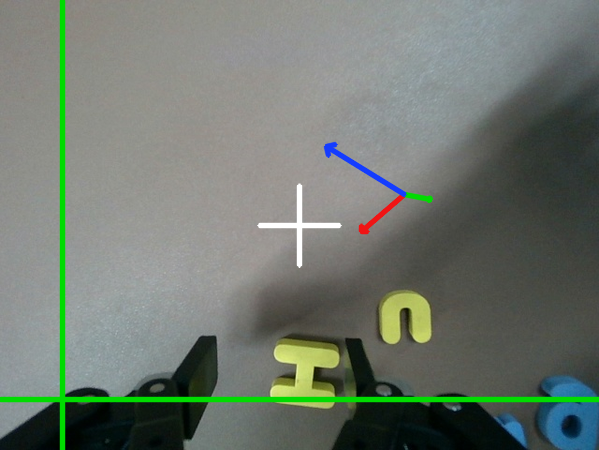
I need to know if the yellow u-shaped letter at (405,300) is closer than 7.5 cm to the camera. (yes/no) no
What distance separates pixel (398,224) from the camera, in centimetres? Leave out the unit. 17.8
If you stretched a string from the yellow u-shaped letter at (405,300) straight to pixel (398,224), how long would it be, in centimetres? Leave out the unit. 3.7
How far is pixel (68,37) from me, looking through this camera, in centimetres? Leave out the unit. 18.1
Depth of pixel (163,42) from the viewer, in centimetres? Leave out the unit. 18.0
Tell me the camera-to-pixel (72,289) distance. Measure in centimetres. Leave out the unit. 18.6
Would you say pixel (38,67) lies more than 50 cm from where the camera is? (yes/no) no
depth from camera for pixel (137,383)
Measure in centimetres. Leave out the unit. 18.6
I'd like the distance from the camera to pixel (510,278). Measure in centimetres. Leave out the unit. 17.7
